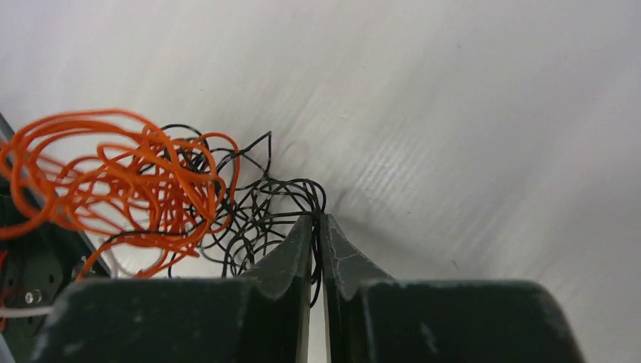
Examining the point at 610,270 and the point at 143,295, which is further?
the point at 610,270

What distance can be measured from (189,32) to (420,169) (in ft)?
0.555

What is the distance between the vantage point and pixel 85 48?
25.6 cm

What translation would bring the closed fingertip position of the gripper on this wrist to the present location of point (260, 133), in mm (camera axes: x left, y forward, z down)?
(30, 29, -44)

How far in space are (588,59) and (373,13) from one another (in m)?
0.089

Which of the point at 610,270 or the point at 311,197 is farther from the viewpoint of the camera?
the point at 311,197

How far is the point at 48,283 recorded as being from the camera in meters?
0.236

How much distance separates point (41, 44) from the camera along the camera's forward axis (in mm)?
283

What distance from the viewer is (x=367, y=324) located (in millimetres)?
32

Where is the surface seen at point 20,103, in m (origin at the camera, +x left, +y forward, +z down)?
(0.268, 0.292, -0.071)

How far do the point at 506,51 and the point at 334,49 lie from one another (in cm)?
7.7

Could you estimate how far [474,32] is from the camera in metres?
0.136

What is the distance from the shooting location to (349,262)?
89mm

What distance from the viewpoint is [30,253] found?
0.811 feet

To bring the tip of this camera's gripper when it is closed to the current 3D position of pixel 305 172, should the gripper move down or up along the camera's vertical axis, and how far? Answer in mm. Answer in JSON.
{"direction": "up", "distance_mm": 22}

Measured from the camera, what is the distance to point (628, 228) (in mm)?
111

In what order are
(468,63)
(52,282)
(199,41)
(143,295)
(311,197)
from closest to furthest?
1. (143,295)
2. (468,63)
3. (311,197)
4. (199,41)
5. (52,282)

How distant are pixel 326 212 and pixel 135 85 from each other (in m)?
0.169

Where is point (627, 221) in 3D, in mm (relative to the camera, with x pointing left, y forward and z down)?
(-106, 112, 13)

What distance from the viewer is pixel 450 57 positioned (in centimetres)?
14.0

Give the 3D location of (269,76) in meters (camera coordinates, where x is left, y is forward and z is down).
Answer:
(0.027, 0.179, -0.058)

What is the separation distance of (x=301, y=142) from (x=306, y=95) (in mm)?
24

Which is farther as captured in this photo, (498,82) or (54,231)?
(54,231)

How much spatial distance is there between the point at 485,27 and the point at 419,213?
8.2cm

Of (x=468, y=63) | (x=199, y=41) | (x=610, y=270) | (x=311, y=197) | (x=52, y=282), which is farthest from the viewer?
(x=52, y=282)

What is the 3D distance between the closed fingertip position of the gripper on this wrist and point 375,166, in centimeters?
3.6

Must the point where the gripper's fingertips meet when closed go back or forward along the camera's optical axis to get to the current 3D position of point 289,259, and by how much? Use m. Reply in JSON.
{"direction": "back", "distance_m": 0.059}
